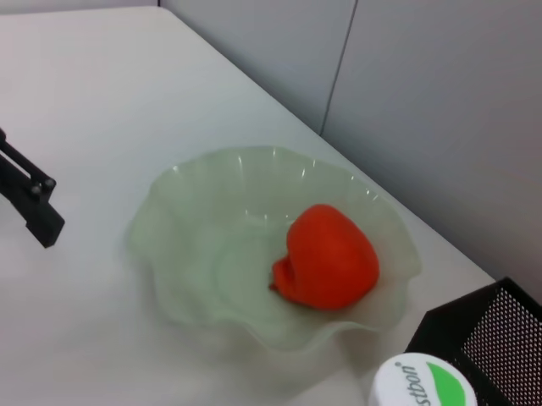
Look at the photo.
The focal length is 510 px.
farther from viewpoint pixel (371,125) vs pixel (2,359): pixel (371,125)
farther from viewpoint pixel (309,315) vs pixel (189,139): pixel (189,139)
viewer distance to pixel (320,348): 38.2 cm
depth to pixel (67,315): 36.6 cm
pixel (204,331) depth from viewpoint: 37.5 cm
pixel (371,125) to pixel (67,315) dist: 37.4 cm
